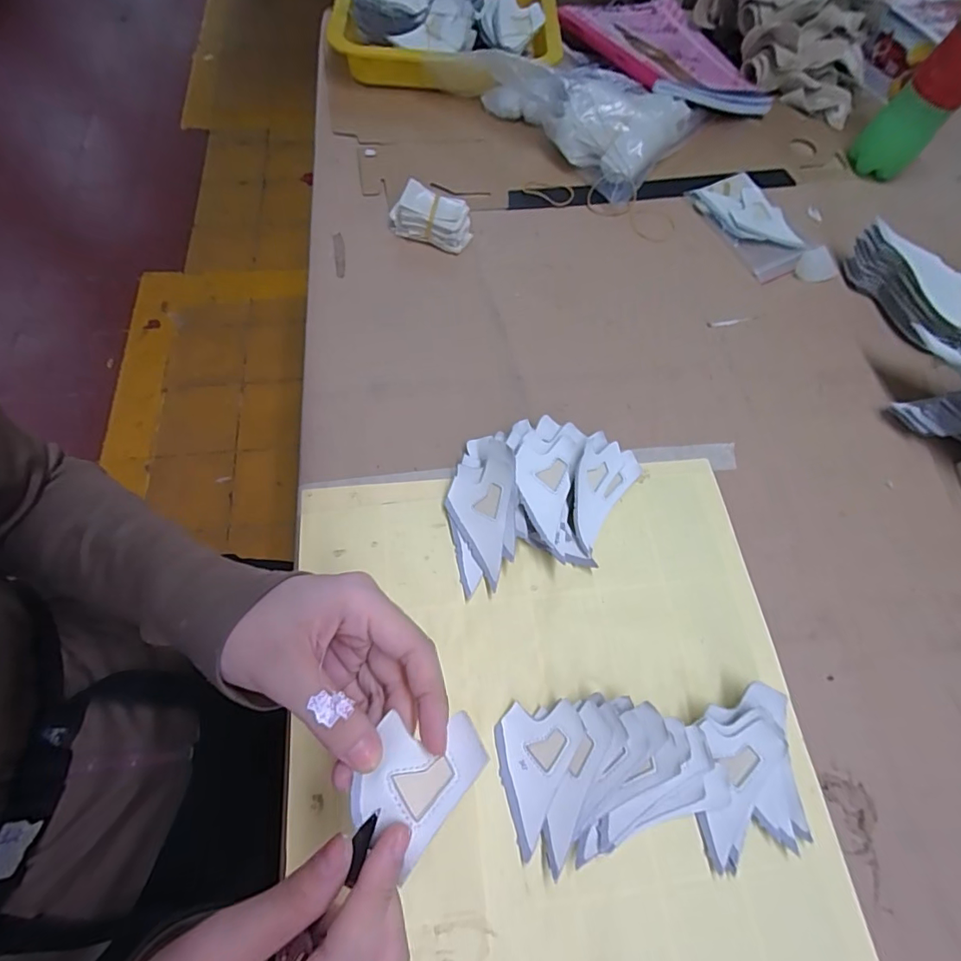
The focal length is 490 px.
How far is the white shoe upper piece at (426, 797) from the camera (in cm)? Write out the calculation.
Edges: (462, 711), (375, 833)
Real size ≈ 6.1 cm
Size in pixels = √((462 - 375)² + (833 - 711)²) = 150 px
Distance = focal length · real size / size in pixels = 490 · 6.1 / 150 = 19.9 cm
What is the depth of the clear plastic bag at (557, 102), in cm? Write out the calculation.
Edges: (429, 57), (634, 194)
Real size ≈ 25.8 cm
Size in pixels = √((634 - 429)² + (194 - 57)²) = 247 px
Distance = focal length · real size / size in pixels = 490 · 25.8 / 247 = 51.2 cm
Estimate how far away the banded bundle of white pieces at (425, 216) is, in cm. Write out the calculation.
Edges: (395, 203), (472, 237)
Real size ≈ 7.9 cm
Size in pixels = √((472 - 395)² + (237 - 203)²) = 84 px
Distance = focal length · real size / size in pixels = 490 · 7.9 / 84 = 46.1 cm
